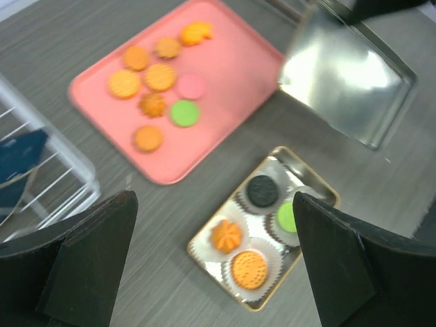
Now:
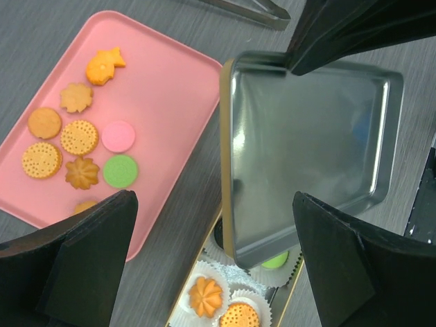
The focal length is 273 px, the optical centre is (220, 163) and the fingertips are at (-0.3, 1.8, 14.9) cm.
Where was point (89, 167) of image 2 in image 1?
[160, 101]
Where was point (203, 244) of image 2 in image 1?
[237, 189]
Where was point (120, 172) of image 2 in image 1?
[184, 114]
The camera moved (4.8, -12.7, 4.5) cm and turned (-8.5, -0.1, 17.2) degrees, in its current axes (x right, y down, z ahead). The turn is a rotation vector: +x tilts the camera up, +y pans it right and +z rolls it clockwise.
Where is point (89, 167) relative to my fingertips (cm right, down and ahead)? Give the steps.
Match in image 1: (160, 101)
Lens distortion: small
With the camera's turn undone = (160, 101) rotated by (8.5, 0.1, -17.2) degrees = (136, 79)
Disparity in y = 79 - 167 = -88 px
Pixels from centre = 79 - 163 = -84 px
Depth = (focal length × move down - pixels from centre × move ahead) / disparity = (273 × (-12.7) - (-84) × 4.5) / (-88) = (-3467.1 - (-378)) / (-88) = -3089.1 / (-88) = 35.1 cm
Right of the camera ≈ -17.0 cm
Down from the camera ≈ 0.5 cm
Offset = (right, down, depth) - fingertips = (-17.0, 0.5, 35.1) - (-0.3, 1.8, 14.9) = (-16.7, -1.3, 20.2) cm
If I closed now, would that point be between the fingertips? no
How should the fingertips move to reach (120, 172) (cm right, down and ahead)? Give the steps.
Match in image 1: (184, 114)
Lens distortion: small
With the camera's turn undone = (184, 114) rotated by (8.5, 0.1, -17.2) degrees = (164, 85)
Disparity in y = 85 - 172 = -87 px
Pixels from centre = 85 - 163 = -78 px
Depth = (focal length × move down - pixels from centre × move ahead) / disparity = (273 × (-12.7) - (-78) × 4.5) / (-87) = (-3467.1 - (-351)) / (-87) = -3116.1 / (-87) = 35.8 cm
Right of the camera = (x - centre x) × depth / focal length = (120 - 220) × 35.8 / 273 = -13.1 cm
Down from the camera = (y - centre y) × depth / focal length = (172 - 163) × 35.8 / 273 = 1.2 cm
Offset = (right, down, depth) - fingertips = (-13.1, 1.2, 35.8) - (-0.3, 1.8, 14.9) = (-12.8, -0.6, 20.9) cm
If I closed now, would that point be between the fingertips? no
